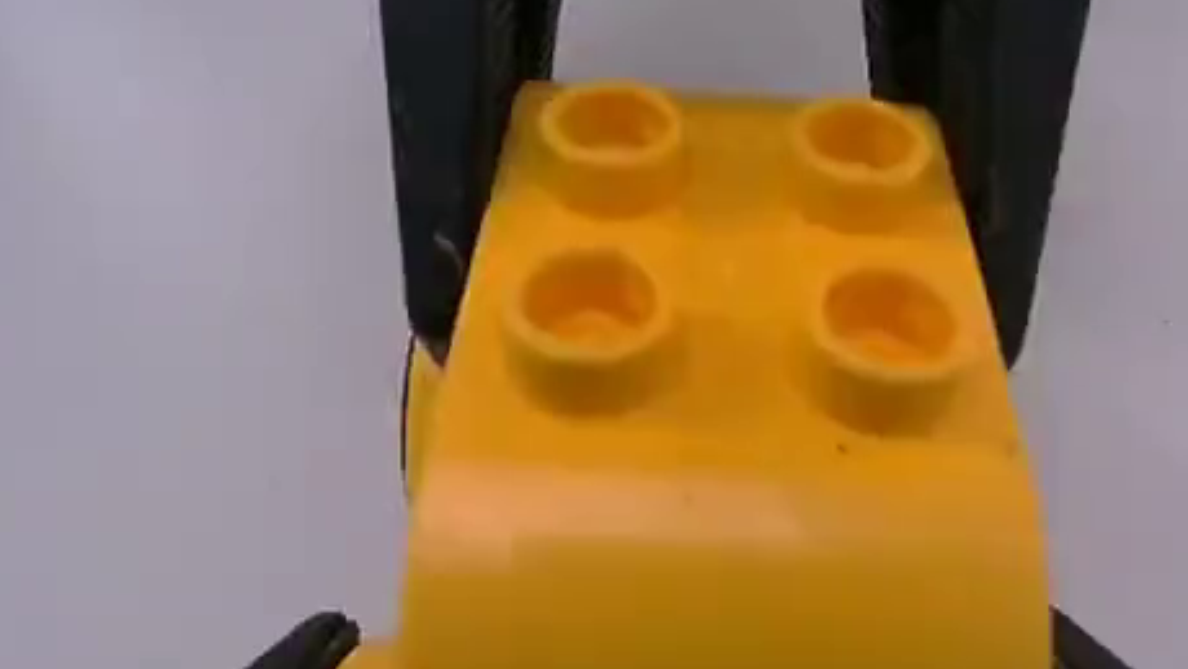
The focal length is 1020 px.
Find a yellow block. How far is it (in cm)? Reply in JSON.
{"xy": [724, 644], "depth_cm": 5.3}
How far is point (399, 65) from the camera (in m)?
0.069
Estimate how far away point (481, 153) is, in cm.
7.1
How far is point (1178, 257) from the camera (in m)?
0.156
